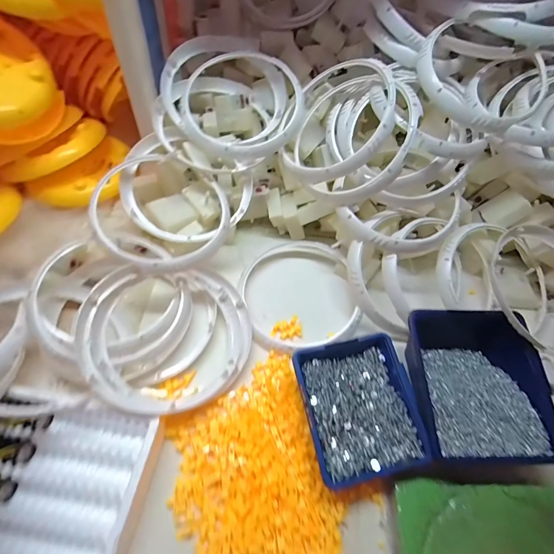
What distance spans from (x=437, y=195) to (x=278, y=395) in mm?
361

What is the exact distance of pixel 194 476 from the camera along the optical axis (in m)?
0.35

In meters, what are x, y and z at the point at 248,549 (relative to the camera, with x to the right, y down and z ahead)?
(-0.027, 0.261, 0.314)

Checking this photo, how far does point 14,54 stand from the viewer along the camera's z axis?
471mm

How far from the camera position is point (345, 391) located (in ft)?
1.23

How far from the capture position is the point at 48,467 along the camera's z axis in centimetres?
33.6

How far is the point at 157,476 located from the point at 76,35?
676 millimetres

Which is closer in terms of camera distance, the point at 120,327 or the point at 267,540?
the point at 267,540

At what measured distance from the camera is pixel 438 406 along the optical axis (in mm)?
366

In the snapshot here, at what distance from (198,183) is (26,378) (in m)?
0.33

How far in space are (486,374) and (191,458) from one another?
1.183ft

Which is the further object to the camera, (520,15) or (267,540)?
(520,15)

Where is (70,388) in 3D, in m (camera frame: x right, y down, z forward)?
(-0.250, 0.136, 0.399)

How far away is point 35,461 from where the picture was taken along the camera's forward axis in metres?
0.34

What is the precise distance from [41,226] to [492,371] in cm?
68.8

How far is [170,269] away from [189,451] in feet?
0.69

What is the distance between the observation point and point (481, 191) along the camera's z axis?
1.798 feet

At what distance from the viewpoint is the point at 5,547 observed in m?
0.30

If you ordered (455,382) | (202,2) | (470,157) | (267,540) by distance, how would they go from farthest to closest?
(202,2)
(470,157)
(455,382)
(267,540)

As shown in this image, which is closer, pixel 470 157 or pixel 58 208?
pixel 470 157

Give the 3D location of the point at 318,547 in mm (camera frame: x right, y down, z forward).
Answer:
(40, 262, 319)

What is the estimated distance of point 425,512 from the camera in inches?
13.13

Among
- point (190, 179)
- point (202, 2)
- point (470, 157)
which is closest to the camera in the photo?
point (470, 157)
